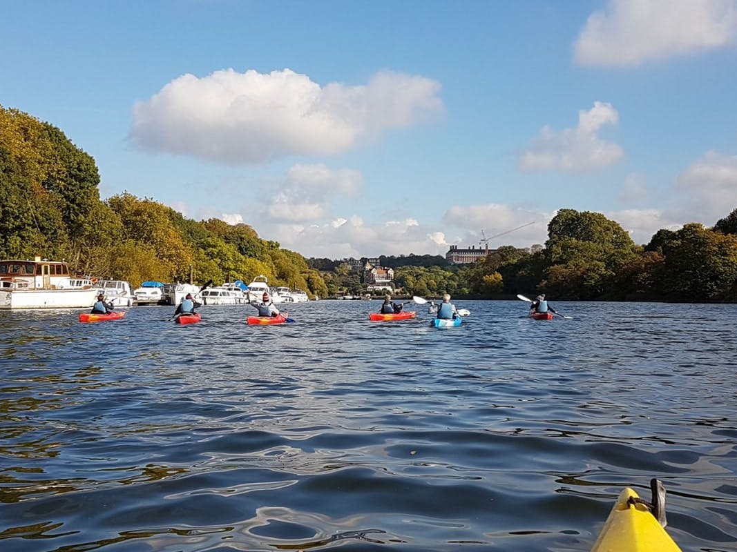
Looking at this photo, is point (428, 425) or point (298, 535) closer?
point (298, 535)

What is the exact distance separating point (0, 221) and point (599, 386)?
171ft

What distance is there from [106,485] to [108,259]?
70.3 m

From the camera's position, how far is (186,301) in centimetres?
3612

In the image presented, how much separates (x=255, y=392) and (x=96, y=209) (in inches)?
2313

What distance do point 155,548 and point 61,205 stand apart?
64.4m

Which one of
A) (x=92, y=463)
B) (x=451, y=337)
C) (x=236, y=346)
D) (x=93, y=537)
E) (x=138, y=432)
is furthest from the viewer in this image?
(x=451, y=337)

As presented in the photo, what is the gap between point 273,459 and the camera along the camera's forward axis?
7.13 meters

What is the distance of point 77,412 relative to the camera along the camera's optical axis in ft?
32.2

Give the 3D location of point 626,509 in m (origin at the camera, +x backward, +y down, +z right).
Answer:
(-3.35, 1.19, 1.31)

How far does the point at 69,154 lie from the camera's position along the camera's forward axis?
62020 millimetres

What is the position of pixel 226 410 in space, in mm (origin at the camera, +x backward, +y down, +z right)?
(-10038, 2083, -2194)

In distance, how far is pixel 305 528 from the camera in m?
4.98

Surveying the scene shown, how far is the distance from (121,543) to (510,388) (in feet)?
29.6

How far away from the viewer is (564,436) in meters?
8.33

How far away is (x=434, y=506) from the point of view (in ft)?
18.2

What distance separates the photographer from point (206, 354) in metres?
19.4

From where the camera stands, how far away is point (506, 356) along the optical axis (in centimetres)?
1888

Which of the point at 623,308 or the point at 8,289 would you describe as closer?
the point at 8,289

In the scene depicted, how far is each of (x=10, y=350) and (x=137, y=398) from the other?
10.3 m

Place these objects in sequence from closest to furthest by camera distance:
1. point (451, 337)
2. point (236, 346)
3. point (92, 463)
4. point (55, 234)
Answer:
point (92, 463) < point (236, 346) < point (451, 337) < point (55, 234)

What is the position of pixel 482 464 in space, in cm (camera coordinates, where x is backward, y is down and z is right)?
(-692, 199, 120)

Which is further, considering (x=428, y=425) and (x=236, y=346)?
(x=236, y=346)
